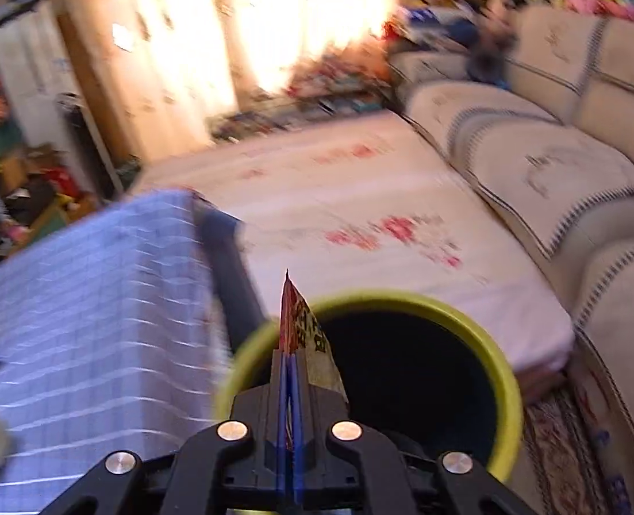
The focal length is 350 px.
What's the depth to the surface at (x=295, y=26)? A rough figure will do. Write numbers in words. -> seven feet
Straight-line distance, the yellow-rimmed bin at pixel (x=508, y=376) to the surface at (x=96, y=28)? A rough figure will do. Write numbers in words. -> ten feet
